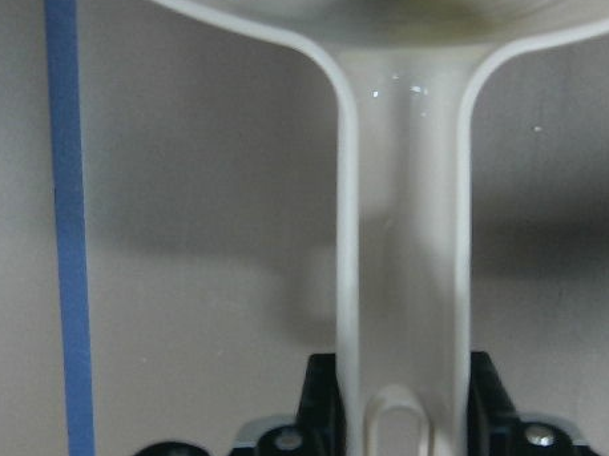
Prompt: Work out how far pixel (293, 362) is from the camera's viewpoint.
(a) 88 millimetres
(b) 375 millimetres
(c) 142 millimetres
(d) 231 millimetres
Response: d

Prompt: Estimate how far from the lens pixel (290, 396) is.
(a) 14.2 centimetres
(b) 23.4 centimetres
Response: b

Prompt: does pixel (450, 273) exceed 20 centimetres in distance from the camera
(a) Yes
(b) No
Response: b

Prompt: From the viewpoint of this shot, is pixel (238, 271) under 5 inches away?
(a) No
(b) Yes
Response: a

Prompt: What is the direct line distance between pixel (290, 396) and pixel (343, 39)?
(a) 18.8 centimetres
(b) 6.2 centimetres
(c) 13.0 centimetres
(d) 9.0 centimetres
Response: c

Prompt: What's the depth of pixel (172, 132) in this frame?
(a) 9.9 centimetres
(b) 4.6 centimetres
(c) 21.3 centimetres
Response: c

